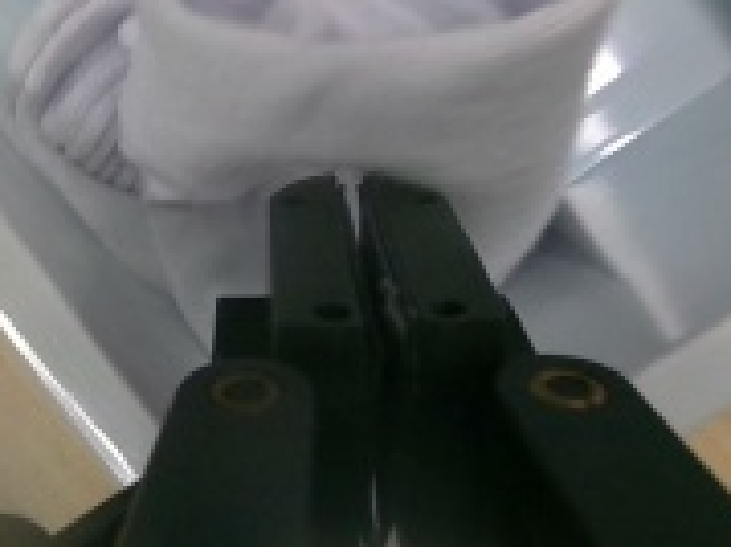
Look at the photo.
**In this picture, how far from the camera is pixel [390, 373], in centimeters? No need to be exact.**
Looking through the camera, pixel [390, 373] is about 8 centimeters away.

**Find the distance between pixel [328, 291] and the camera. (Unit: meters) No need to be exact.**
In camera coordinates, pixel [328, 291] has a depth of 0.08 meters.

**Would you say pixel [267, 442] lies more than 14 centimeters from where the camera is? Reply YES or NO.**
NO

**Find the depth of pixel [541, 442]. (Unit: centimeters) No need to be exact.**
In camera coordinates, pixel [541, 442] has a depth of 7 centimeters.

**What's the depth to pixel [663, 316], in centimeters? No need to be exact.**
Relative to the camera, pixel [663, 316] sits at a depth of 11 centimeters.

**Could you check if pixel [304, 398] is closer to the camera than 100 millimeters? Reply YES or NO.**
YES

